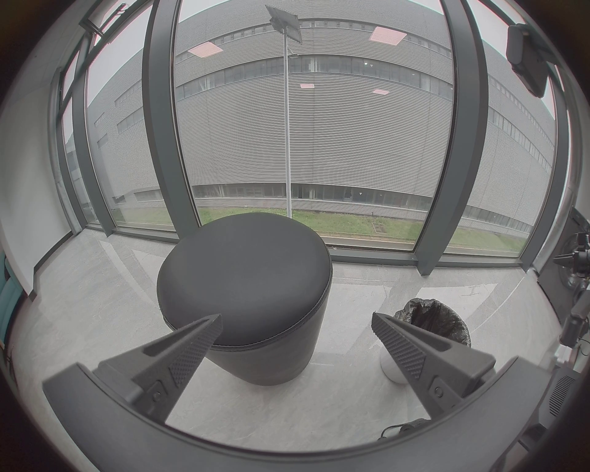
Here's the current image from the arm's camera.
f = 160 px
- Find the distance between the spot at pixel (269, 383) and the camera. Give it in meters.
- 0.323 m
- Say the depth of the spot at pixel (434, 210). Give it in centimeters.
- 67.6 cm
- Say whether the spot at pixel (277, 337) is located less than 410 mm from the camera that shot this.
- Yes
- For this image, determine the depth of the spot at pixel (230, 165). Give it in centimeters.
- 75.7 cm
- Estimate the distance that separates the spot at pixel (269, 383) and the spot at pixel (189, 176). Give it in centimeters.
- 105.9 cm
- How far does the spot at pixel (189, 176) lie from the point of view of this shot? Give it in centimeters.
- 81.4 cm
